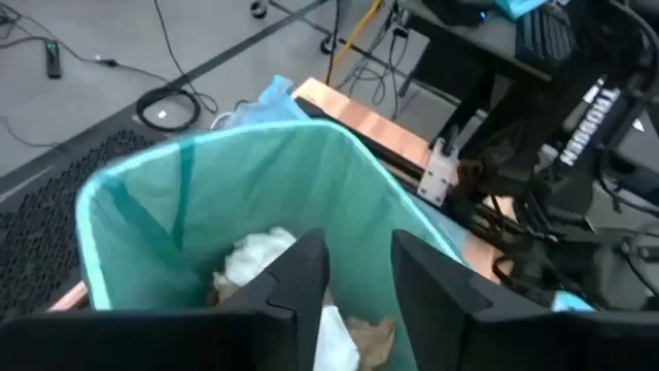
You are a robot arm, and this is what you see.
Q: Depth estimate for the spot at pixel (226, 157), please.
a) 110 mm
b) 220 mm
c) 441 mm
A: b
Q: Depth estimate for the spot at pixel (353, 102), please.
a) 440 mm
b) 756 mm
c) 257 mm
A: b
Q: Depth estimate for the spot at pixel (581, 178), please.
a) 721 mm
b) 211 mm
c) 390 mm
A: c
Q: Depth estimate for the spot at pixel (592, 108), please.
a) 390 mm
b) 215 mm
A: a
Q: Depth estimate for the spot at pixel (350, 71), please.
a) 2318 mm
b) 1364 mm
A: a
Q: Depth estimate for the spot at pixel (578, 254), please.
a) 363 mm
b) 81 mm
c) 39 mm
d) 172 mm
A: a
